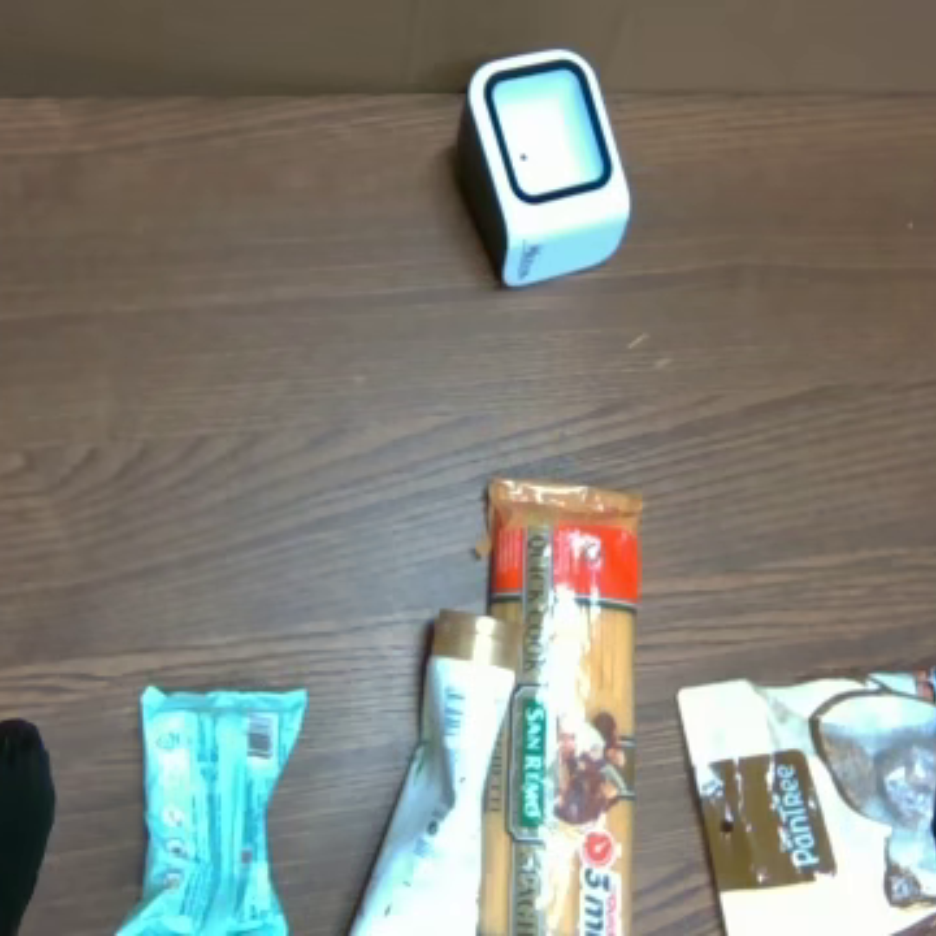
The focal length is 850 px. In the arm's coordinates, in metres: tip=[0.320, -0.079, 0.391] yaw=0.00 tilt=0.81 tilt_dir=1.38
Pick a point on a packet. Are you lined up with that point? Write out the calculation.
Packet: pixel (219, 737)
Going straight down, the gripper lands at: (333, 767)
Error right in the image ≈ -0.060 m
Error up in the image ≈ 0.014 m
Image right, in the arm's axes = (cos(yaw), sin(yaw)) = (cos(0.00), sin(0.00)) = (1.000, 0.000)
Image up, in the arm's axes = (-sin(yaw), cos(yaw)) = (0.000, 1.000)
Move = error right × image right + error up × image up = -0.060 × (1.000, 0.000) + 0.014 × (0.000, 1.000) = (-0.060, 0.014) m
Target = tip + move = (0.320, -0.079) + (-0.060, 0.014) = (0.260, -0.065) m
Distance to move = √((-0.060)² + 0.014²) = 0.062 m
Lined up (within 0.02 m)? 0.062 ≥ 0.02, so no
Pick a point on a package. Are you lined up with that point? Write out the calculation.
Package: pixel (560, 523)
Going straight down, the gripper lands at: (333, 767)
Error right in the image ≈ 0.123 m
Error up in the image ≈ 0.139 m
Image right, in the arm's axes = (cos(yaw), sin(yaw)) = (cos(0.00), sin(0.00)) = (1.000, 0.000)
Image up, in the arm's axes = (-sin(yaw), cos(yaw)) = (0.000, 1.000)
Move = error right × image right + error up × image up = 0.123 × (1.000, 0.000) + 0.139 × (0.000, 1.000) = (0.123, 0.139) m
Target = tip + move = (0.320, -0.079) + (0.123, 0.139) = (0.443, 0.060) m
Distance to move = √(0.123² + 0.139²) = 0.186 m
Lined up (within 0.02 m)? 0.186 ≥ 0.02, so no
